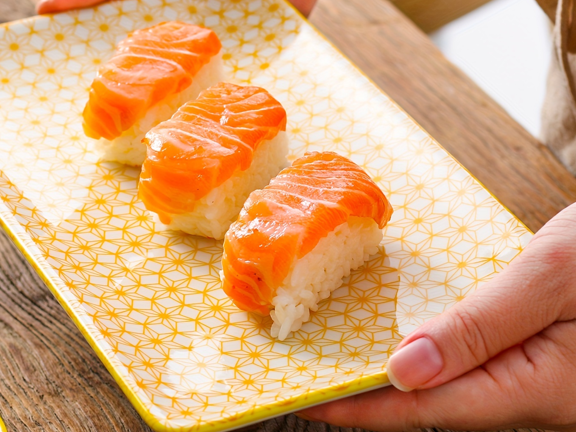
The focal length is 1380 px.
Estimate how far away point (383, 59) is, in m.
0.64
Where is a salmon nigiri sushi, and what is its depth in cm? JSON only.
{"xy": [302, 238], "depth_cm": 43.5}
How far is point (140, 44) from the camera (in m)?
0.53
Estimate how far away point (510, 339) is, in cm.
41.0
